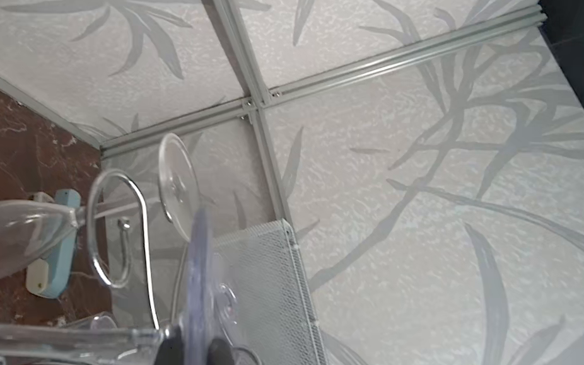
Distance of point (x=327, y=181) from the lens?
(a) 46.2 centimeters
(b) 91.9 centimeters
b
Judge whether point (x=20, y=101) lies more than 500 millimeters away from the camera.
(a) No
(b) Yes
b
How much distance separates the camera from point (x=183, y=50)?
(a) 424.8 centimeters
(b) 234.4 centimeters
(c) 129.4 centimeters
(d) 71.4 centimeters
d
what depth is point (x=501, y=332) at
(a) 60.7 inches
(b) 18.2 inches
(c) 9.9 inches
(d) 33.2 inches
d
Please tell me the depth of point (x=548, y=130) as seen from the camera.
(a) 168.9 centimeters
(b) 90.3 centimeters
b
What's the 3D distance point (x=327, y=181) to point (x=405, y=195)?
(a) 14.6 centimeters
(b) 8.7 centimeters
a
